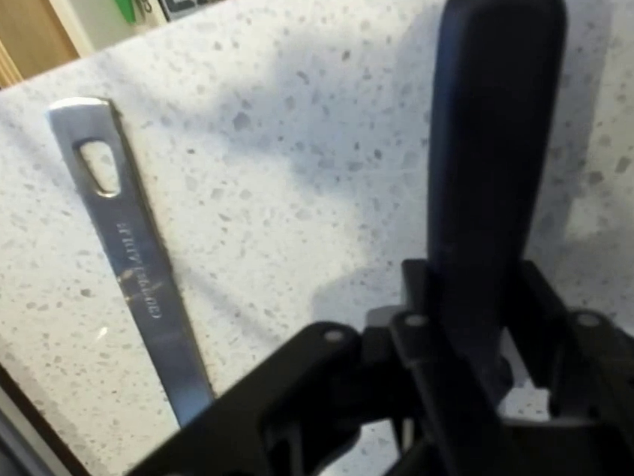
For this image, determine the depth of pixel [35, 8]. In centimeters, please. -> Depth: 27 centimeters.
For this image, determine the depth of pixel [336, 217]. In centimeters, please. -> Depth: 17 centimeters.
For this image, determine the depth of pixel [464, 173]. In centimeters, please. -> Depth: 13 centimeters.
For this image, determine the depth of pixel [621, 420]. In centimeters, please. -> Depth: 8 centimeters.
